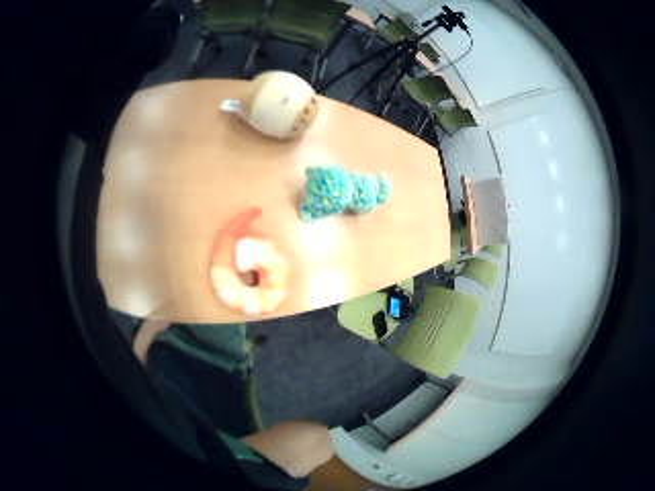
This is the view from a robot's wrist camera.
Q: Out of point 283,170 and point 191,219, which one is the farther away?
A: point 283,170
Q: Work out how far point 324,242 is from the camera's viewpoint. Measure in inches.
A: approx. 11.2 inches
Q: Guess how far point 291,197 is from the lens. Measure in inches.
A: approx. 9.9 inches
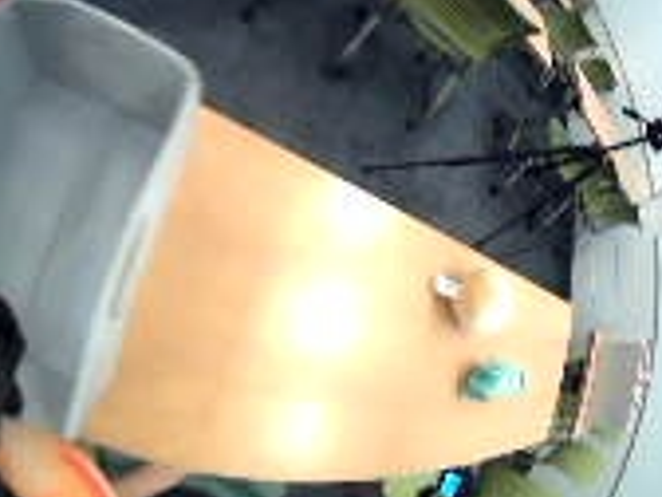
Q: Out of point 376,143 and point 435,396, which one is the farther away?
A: point 376,143
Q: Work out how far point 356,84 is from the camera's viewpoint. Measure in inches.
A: approx. 62.1 inches
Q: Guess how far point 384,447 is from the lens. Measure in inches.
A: approx. 18.2 inches
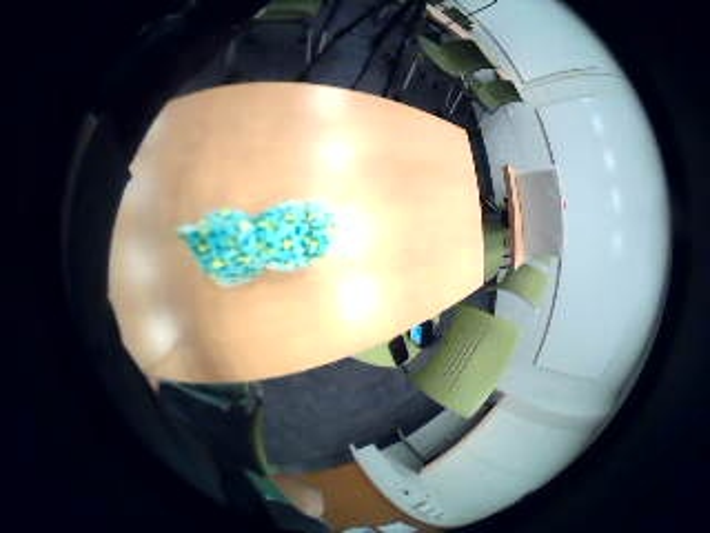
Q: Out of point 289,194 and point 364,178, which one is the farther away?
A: point 364,178
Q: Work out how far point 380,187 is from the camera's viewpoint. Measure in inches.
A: approx. 10.2 inches
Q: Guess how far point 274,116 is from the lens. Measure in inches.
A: approx. 6.9 inches
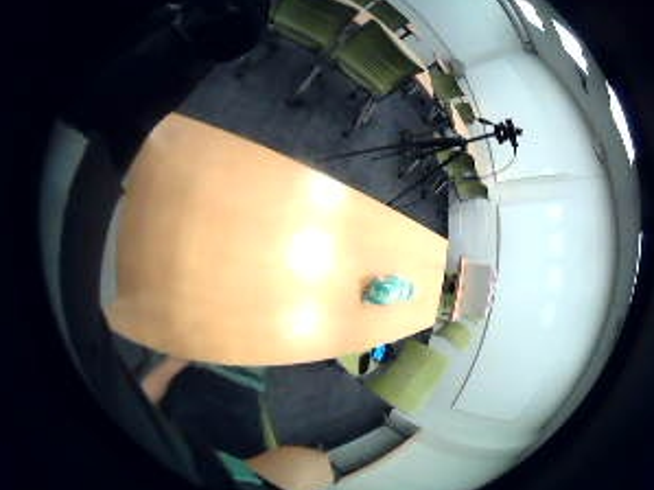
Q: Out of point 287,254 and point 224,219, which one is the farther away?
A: point 287,254
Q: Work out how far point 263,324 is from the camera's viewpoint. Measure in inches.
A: approx. 12.1 inches
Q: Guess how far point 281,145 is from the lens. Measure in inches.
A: approx. 42.1 inches
